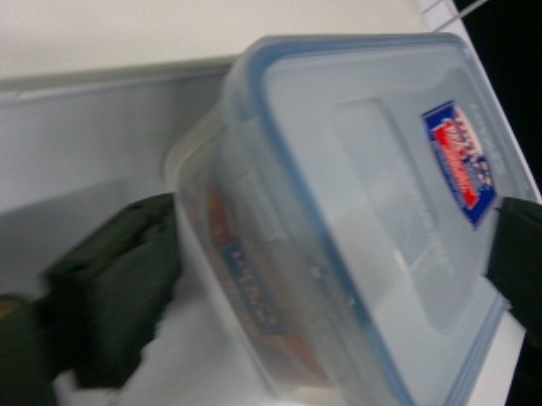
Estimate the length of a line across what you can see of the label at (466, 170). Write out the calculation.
Actual size ≈ 5.0 cm
Edges: (437, 108), (485, 209)
Size in pixels = √((485 − 437)² + (209 − 108)²) = 112 px
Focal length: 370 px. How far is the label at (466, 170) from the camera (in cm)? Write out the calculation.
Distance from the camera = focal length × actual size ÷ size in pixels = 370 × 5.0 ÷ 112 = 16.5 cm
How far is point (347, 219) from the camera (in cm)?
10.1
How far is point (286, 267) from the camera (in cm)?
9.8
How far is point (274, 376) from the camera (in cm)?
14.2
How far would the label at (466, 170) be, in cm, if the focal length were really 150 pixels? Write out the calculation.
Distance from the camera = focal length × actual size ÷ size in pixels = 150 × 5.0 ÷ 112 = 6.7 cm
